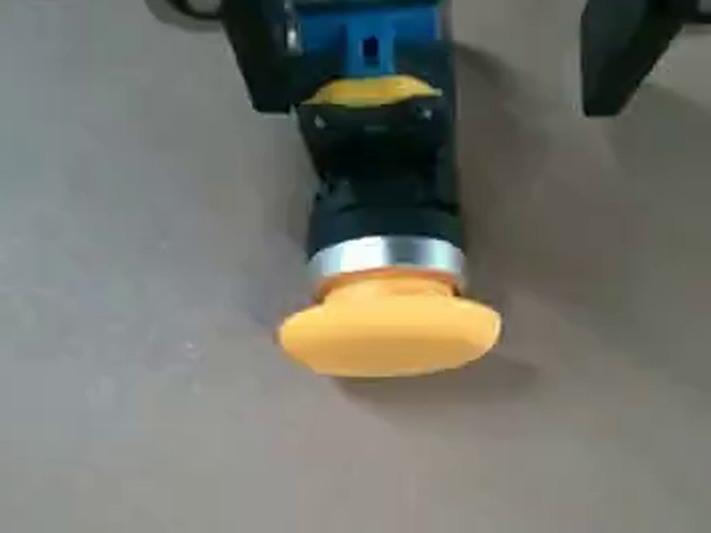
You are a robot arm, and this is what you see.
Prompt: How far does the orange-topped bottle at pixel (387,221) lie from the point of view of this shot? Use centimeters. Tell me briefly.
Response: About 12.9 cm.

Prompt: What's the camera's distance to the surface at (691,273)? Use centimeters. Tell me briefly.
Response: 14.9 cm, roughly.

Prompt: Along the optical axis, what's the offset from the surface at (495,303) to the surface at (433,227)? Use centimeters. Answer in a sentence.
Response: My estimate is -2.2 cm.

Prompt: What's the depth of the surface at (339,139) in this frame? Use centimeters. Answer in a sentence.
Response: The camera is 13.3 cm from the surface at (339,139).

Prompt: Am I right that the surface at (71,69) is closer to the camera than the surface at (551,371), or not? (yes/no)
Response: No.

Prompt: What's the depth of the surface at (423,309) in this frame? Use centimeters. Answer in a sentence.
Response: I'd say 12.4 cm.

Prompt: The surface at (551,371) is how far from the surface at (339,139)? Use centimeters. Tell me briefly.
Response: ~5.9 cm

